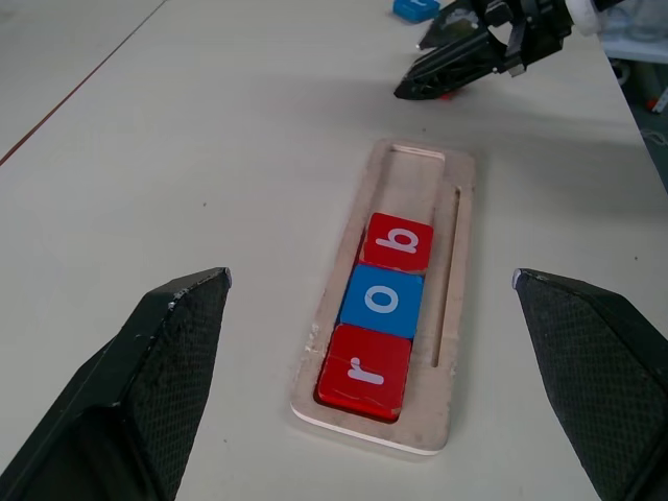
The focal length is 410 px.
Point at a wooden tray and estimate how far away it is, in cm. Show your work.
Position in the image: (456, 314)
Opposite edges: (329, 279), (462, 308)
Size in the image = √((462 − 329)² + (308 − 279)²) = 136 px
Actual size ≈ 5.9 cm
Depth = focal length × actual size ÷ size in the image = 410 × 5.9 ÷ 136 = 17.8 cm
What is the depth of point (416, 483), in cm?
14.2
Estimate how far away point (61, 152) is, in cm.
22.9
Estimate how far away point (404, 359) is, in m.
0.16
